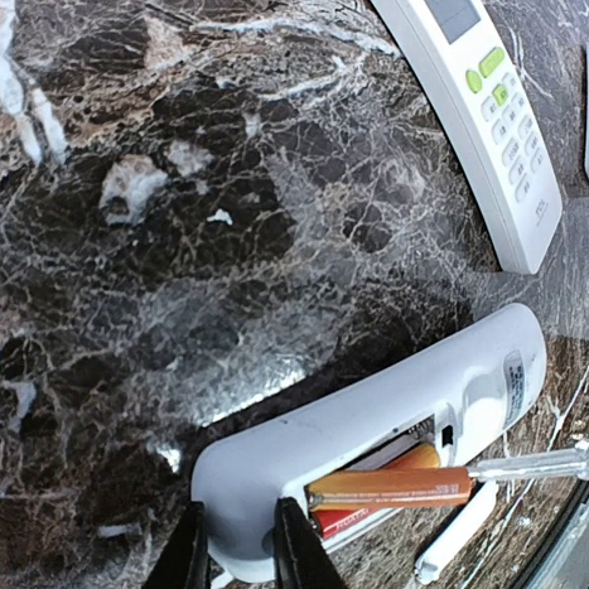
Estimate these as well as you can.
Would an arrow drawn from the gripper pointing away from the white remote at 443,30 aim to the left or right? Left.
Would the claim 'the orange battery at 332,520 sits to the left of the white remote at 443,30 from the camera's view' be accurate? Yes.
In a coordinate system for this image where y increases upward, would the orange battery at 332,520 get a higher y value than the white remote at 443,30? No.
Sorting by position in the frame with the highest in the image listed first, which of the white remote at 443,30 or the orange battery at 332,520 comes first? The white remote.
